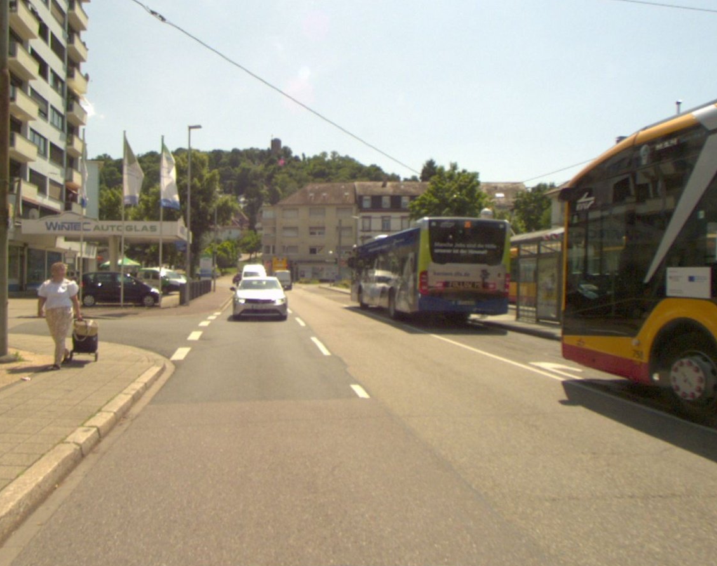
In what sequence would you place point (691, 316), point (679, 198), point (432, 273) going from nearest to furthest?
1. point (691, 316)
2. point (679, 198)
3. point (432, 273)

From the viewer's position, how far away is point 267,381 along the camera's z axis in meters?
8.85

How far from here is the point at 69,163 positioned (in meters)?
42.9

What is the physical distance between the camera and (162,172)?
2402 cm

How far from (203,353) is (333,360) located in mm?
3004

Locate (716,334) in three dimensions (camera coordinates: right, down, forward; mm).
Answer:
(3270, 491, 6238)

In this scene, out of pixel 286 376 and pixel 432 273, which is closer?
pixel 286 376

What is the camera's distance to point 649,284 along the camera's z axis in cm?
721

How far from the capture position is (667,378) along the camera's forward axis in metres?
7.02

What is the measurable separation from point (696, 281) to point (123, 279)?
21.1m

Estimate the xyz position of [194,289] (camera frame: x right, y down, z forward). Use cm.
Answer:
(-948, 39, 3129)

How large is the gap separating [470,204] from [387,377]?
150ft

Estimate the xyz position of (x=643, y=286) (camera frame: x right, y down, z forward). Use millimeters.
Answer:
(3107, 41, 7308)

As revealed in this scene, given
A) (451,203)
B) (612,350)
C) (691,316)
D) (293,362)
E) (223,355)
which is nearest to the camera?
(691,316)

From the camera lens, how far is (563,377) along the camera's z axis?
9.82 metres

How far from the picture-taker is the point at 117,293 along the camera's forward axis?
2385 centimetres

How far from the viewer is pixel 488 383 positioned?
9.02 meters

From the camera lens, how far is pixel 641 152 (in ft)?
24.0

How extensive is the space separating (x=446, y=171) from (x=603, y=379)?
5169cm

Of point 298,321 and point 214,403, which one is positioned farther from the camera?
point 298,321

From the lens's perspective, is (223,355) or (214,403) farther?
(223,355)

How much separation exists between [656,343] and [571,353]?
1.78 m

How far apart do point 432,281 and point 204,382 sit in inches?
355
